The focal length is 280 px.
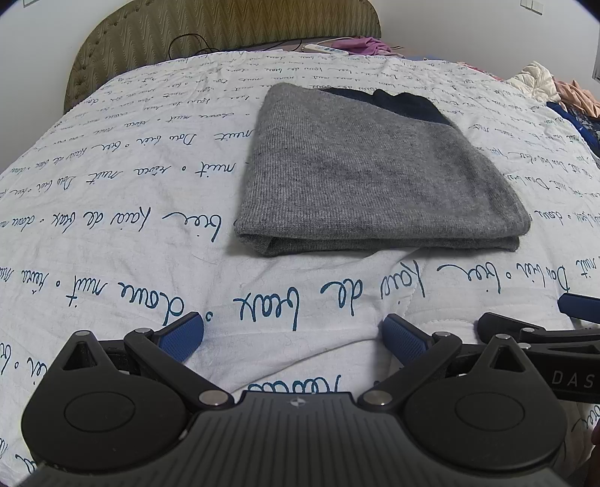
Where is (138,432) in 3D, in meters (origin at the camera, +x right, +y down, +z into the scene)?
(-0.033, 0.038, 0.042)

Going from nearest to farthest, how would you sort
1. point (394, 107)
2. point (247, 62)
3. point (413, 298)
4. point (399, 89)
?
point (413, 298)
point (394, 107)
point (399, 89)
point (247, 62)

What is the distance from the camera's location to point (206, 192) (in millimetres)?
205

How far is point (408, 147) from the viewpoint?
0.644ft

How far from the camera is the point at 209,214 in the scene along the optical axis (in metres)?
0.19

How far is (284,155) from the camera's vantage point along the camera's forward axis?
18.4 cm

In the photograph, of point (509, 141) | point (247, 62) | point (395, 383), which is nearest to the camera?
point (395, 383)

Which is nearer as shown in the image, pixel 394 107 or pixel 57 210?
pixel 57 210

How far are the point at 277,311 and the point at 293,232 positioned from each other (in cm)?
4.3

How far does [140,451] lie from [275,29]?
1.48 meters

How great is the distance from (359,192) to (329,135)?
2.76 inches

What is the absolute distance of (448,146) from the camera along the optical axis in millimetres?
197

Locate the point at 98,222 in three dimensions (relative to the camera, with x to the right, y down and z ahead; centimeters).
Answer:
(-15.9, -2.4, 18.3)

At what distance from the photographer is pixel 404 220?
15.2 cm

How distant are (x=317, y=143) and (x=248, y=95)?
243 millimetres

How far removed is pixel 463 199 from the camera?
170 millimetres

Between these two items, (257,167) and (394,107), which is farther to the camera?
(394,107)

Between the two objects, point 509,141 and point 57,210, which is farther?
point 509,141

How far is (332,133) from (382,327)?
0.16 m

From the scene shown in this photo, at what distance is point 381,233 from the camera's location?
15.2 centimetres

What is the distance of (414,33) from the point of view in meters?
1.47

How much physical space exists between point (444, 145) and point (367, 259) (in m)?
0.14

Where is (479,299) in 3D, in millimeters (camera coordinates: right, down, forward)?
(116, 30, 147)
